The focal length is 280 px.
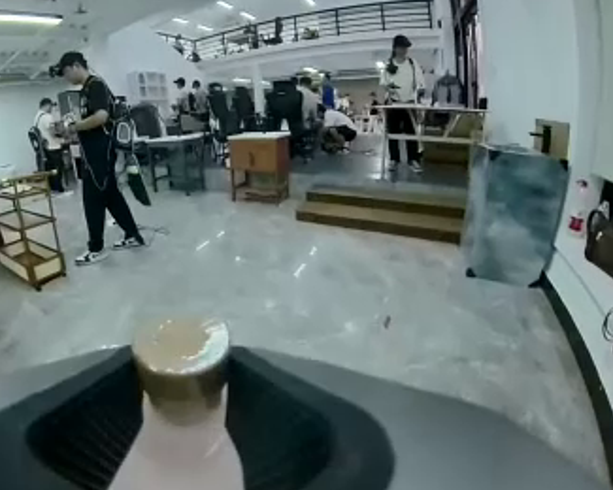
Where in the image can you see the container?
[183, 466]

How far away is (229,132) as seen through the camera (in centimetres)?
373.7

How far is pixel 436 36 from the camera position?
594.9 cm

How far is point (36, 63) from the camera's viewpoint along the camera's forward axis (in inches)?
116.24

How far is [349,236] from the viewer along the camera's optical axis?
2486mm

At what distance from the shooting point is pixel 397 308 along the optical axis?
1.659m

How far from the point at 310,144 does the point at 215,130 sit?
1368 mm

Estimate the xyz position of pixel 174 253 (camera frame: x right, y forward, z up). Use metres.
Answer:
(-0.976, 2.007, -0.084)

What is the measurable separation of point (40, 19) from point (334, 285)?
13.792 ft

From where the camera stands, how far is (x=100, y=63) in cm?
312.3

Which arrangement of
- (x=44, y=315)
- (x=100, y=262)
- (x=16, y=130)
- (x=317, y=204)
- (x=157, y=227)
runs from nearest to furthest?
(x=44, y=315) < (x=100, y=262) < (x=157, y=227) < (x=317, y=204) < (x=16, y=130)

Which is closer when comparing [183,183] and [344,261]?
[344,261]

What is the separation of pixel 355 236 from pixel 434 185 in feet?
3.704

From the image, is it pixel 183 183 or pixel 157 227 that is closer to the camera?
pixel 157 227

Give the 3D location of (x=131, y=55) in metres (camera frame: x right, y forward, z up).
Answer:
(-2.728, 3.526, 3.250)

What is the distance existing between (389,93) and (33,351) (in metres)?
3.769

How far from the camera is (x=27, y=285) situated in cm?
133.3

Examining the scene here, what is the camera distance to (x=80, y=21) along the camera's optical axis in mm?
2519
